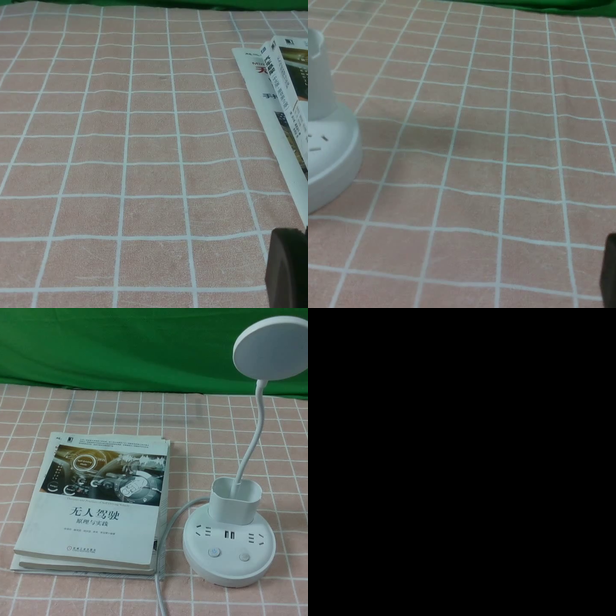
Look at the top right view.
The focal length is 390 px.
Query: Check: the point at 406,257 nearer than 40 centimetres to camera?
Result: Yes
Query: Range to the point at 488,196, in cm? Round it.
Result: About 29 centimetres
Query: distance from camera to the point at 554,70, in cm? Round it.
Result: About 44 centimetres
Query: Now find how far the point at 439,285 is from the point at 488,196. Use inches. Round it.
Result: About 3 inches
